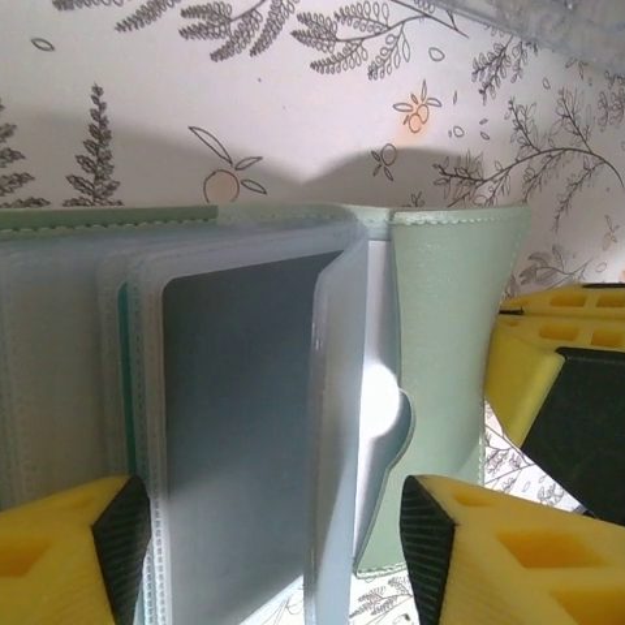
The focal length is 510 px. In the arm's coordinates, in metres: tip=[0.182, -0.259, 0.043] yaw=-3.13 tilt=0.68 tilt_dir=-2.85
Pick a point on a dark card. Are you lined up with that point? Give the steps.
Dark card: pixel (236, 417)
Spot straight below the gripper: (218, 455)
Gap right in the picture ~ 0.004 m
Gap up in the picture ~ 0.007 m
Picture right, in the arm's axes = (cos(yaw), sin(yaw)) = (cos(-3.13), sin(-3.13)) = (-1.000, -0.012)
Picture up, in the arm's axes = (-sin(yaw), cos(yaw)) = (0.012, -1.000)
Move = gap right * picture right + gap up * picture up = 0.004 * (-1.000, -0.012) + 0.007 * (0.012, -1.000) = (-0.004, -0.007) m
Target = tip + move = (0.182, -0.259) + (-0.004, -0.007) = (0.178, -0.266) m
Distance to move = sqrt((-0.004)**2 + (-0.007)**2) = 0.008 m
Lined up (within 0.02 m)? 0.008 < 0.02, so yes
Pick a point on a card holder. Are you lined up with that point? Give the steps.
Card holder: pixel (436, 327)
Spot straight below the gripper: (218, 455)
Gap right in the picture ~ 0.059 m
Gap up in the picture ~ 0.019 m
Picture right, in the arm's axes = (cos(yaw), sin(yaw)) = (cos(-3.13), sin(-3.13)) = (-1.000, -0.012)
Picture up, in the arm's axes = (-sin(yaw), cos(yaw)) = (0.012, -1.000)
Move = gap right * picture right + gap up * picture up = 0.059 * (-1.000, -0.012) + 0.019 * (0.012, -1.000) = (-0.059, -0.020) m
Target = tip + move = (0.182, -0.259) + (-0.059, -0.020) = (0.123, -0.279) m
Distance to move = sqrt((-0.059)**2 + (-0.020)**2) = 0.062 m
Lined up (within 0.02 m)? 0.062 >= 0.02, so no
